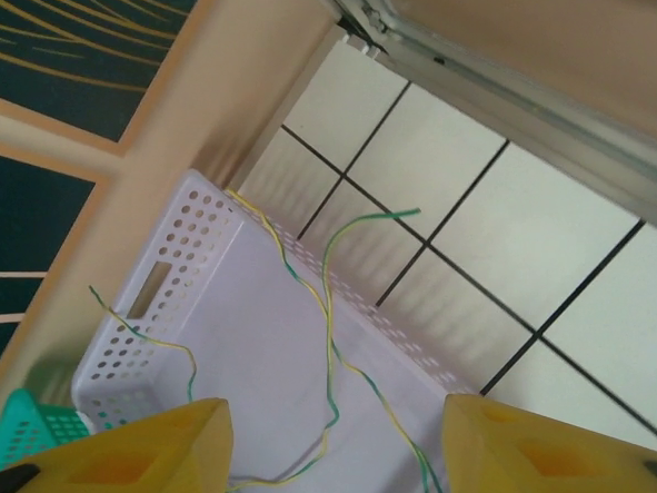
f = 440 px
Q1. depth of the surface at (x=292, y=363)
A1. It's about 0.381 m away.

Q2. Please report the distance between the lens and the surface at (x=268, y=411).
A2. Roughly 0.386 m from the viewpoint.

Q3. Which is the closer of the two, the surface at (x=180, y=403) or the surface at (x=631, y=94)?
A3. The surface at (x=631, y=94) is closer to the camera.

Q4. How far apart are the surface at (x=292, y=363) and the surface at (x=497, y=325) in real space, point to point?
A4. About 0.174 m apart.

